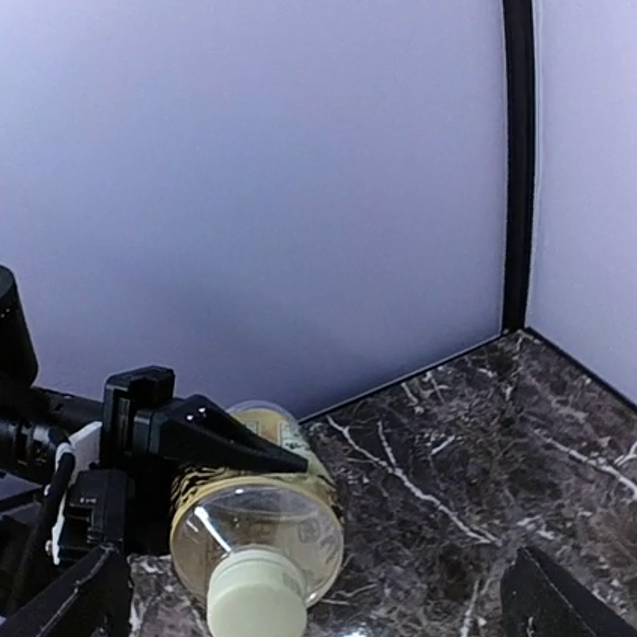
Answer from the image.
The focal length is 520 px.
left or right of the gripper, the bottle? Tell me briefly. I'm going with left.
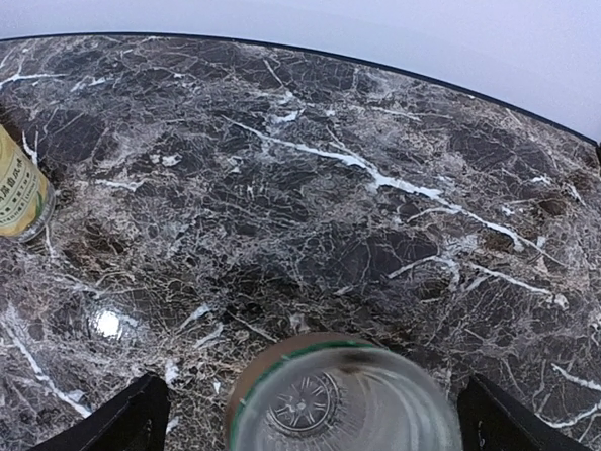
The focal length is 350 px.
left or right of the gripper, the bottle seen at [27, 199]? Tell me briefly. I'm going with left.
